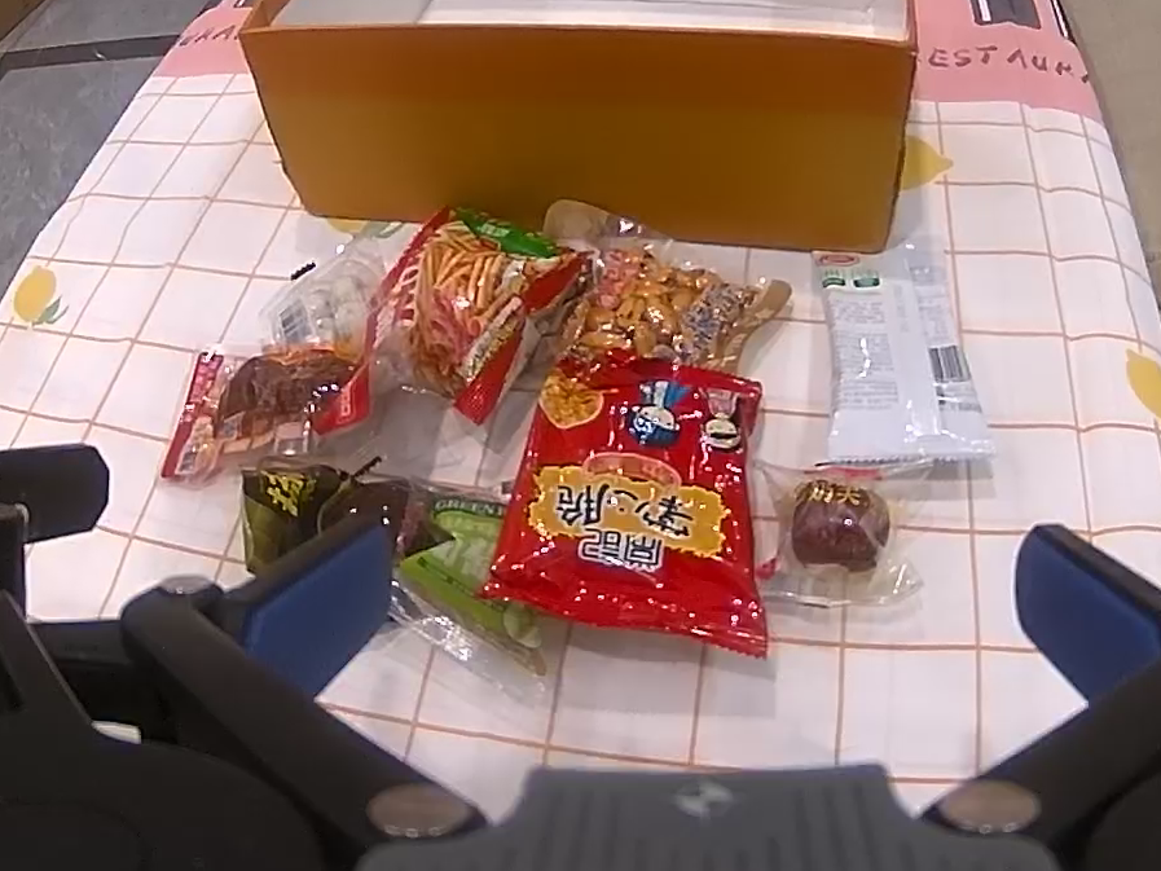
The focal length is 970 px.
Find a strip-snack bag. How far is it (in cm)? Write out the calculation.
Pixel: (630, 495)
Edges: (519, 471), (750, 516)
Span in pixels = sqrt((750 - 519)^2 + (516 - 471)^2) = 235 px
True span: about 7.8 cm
Distance from the camera = focal length * true span / span in pixels = 970 * 7.8 / 235 = 32.2 cm
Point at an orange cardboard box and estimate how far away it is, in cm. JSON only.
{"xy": [673, 34], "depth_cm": 36.2}
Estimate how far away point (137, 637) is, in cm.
7.4
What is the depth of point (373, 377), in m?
0.36
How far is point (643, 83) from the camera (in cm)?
38.1
